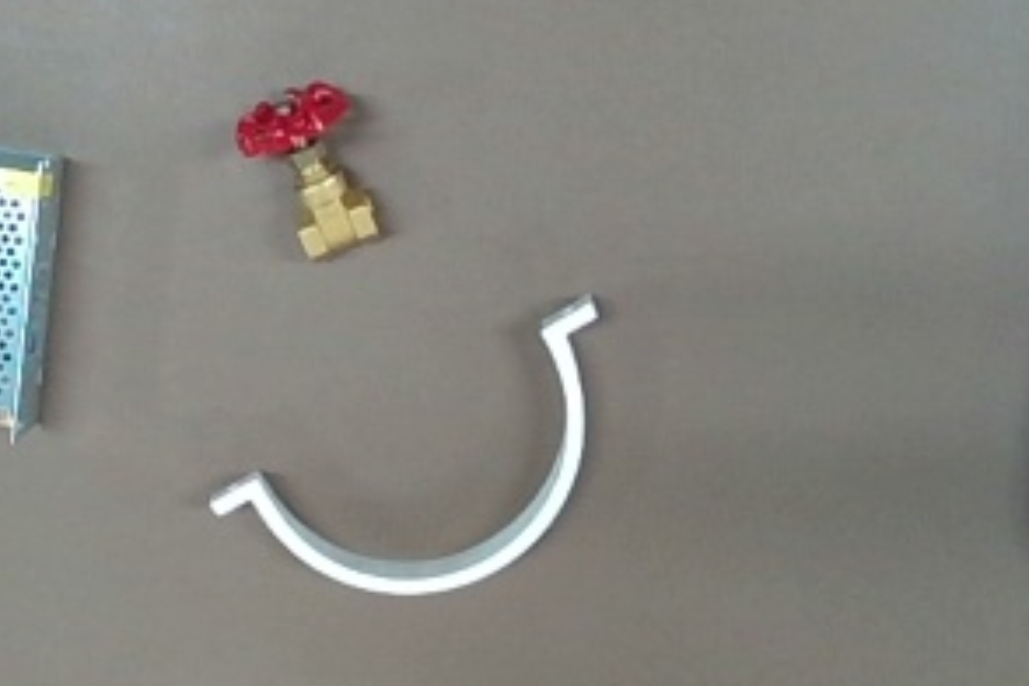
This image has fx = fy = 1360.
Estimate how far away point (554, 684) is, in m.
0.66
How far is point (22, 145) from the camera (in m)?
0.63
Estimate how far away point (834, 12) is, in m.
0.60
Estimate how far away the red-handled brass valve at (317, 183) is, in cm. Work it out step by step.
True span ≈ 7.4 cm
Edges: (282, 95), (345, 251)
Span in the image = √((345 − 282)² + (251 − 95)²) = 168 px
Depth = focal length × true span / span in the image = 1360 × 7.4 / 168 = 59.9 cm
